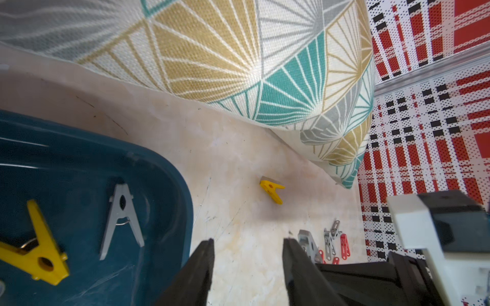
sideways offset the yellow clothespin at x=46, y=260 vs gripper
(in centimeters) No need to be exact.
14 centimeters left
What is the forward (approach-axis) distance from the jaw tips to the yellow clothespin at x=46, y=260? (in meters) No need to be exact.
approximately 0.01 meters
